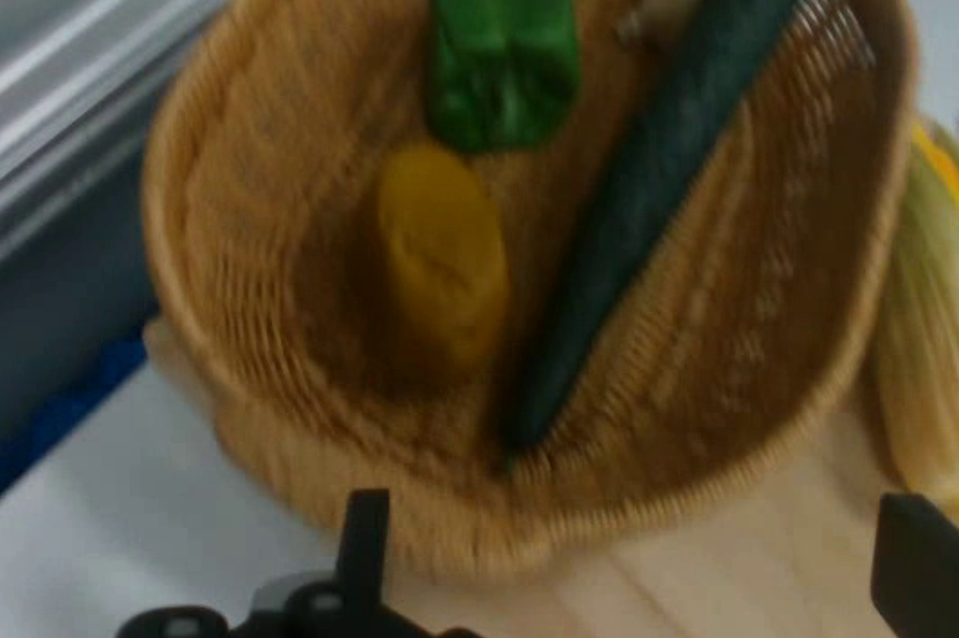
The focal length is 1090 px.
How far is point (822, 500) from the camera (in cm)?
42.5
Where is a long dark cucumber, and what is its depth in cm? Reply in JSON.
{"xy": [662, 164], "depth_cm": 41.8}
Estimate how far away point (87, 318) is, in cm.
69.1
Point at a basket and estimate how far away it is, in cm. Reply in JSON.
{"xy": [321, 417], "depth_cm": 41.7}
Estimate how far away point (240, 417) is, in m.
0.362
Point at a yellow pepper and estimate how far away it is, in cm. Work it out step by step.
Position in the image: (442, 264)
Edge pixels: (422, 142), (466, 376)
Size in the image = √((466 − 422)² + (376 − 142)²) = 238 px
Real size ≈ 9.4 cm
Distance = focal length × real size ÷ size in the image = 1090 × 9.4 ÷ 238 = 43.1 cm
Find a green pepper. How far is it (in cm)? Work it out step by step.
Position in the image: (500, 38)
Edge pixels: (429, 43), (577, 43)
Size in the image = 577 − 429 = 148 px
Real size ≈ 6.0 cm
Distance = focal length × real size ÷ size in the image = 1090 × 6.0 ÷ 148 = 44.2 cm
